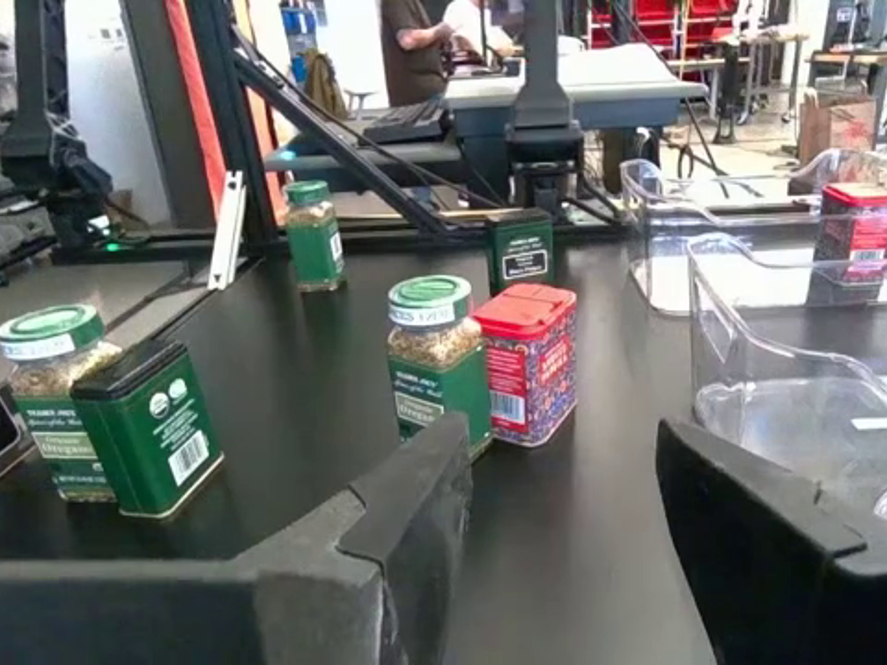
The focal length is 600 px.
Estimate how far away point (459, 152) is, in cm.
115.5
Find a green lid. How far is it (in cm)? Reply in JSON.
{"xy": [52, 331], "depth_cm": 31.0}
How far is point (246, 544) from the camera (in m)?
0.319
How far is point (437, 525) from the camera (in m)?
0.078
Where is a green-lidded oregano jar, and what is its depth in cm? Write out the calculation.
Position in the image: (311, 222)
Edge pixels: (302, 181), (324, 289)
Span in the image = sqrt((324 - 302)**2 + (289 - 181)**2) = 110 px
Physical span ~ 12.2 cm
Distance from the camera = focal length * physical span / span in the image = 600 * 12.2 / 110 = 66.5 cm
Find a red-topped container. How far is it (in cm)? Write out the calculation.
Position in the image: (525, 316)
Edge pixels: (524, 285), (524, 444)
Span in the image = 444 - 285 = 159 px
Physical span ~ 10.2 cm
Distance from the camera = focal length * physical span / span in the image = 600 * 10.2 / 159 = 38.5 cm
